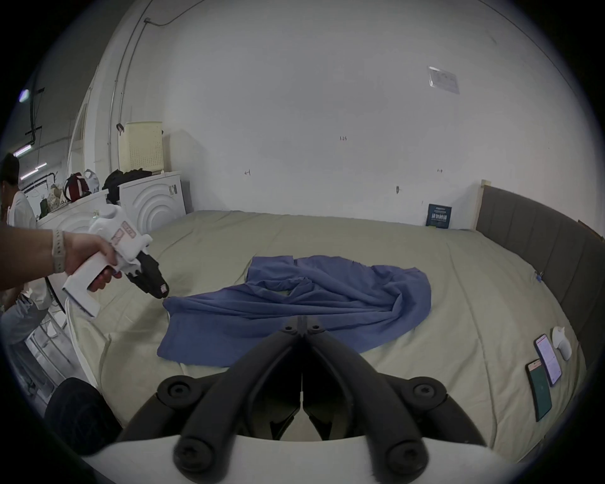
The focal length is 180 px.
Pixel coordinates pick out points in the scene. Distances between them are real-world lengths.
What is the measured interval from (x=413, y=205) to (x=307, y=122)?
818 millimetres

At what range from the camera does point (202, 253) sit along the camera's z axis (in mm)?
587

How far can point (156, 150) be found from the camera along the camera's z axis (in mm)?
1056

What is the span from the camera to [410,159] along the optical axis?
851 mm

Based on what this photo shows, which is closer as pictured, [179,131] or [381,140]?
[381,140]

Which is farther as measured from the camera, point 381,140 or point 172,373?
point 381,140

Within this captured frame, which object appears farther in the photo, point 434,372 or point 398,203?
point 398,203

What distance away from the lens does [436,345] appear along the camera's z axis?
23.8 cm

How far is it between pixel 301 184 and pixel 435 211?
0.88 m

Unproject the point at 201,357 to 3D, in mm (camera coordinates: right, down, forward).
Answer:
(-173, 198, 234)

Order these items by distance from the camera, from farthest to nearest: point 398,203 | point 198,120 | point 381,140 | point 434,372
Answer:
point 198,120 > point 398,203 > point 381,140 > point 434,372

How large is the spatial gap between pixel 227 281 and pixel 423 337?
0.48 metres

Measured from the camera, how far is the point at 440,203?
2.891 feet

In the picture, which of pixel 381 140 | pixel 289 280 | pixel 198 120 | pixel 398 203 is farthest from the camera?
pixel 198 120

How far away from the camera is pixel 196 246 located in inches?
25.18

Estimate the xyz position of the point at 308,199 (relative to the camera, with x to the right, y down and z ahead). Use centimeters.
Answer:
(3.8, -27.3, 111.0)

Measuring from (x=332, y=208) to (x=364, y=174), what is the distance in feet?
0.94

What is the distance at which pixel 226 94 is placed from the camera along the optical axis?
3.082 feet

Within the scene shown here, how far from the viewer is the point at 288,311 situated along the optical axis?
33.1 centimetres

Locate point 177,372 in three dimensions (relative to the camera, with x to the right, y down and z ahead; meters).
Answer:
(-0.211, 0.219, 0.198)

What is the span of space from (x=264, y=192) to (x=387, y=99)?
99.0cm

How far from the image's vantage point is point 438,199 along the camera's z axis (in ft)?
2.88

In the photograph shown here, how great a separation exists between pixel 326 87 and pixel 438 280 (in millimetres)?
1130
